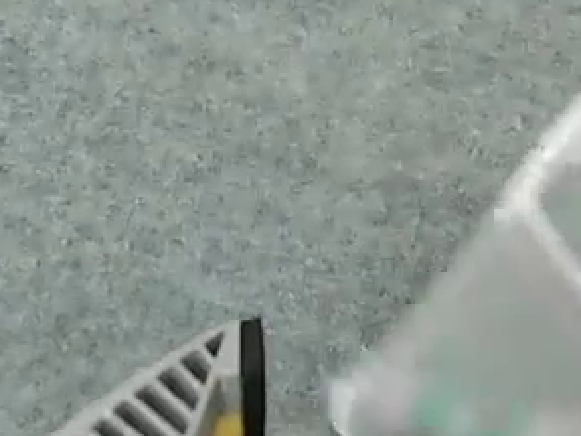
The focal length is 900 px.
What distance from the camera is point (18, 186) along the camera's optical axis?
0.310 meters

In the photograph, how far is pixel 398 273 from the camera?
0.342 m

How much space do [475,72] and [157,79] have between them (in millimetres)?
134

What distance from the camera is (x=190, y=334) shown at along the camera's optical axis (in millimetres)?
313

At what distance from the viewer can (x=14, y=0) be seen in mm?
326

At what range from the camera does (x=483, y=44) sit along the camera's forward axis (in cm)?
38.1

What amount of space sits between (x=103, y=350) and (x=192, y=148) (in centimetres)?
8.0

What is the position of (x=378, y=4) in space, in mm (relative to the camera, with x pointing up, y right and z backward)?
(89, 37, -372)

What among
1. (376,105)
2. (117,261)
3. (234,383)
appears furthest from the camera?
(376,105)

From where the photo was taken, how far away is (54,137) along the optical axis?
0.318 metres

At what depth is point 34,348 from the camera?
0.975 feet

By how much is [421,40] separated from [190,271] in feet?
0.460

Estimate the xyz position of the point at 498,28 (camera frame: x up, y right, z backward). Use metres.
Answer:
(0.082, 0.090, -0.386)

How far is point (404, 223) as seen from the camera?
34.8cm

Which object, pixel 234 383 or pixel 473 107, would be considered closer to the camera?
pixel 234 383

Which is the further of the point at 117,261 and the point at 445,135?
the point at 445,135

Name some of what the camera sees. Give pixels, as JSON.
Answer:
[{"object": "stationery", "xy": [538, 435]}]

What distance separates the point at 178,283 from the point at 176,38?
0.095 meters
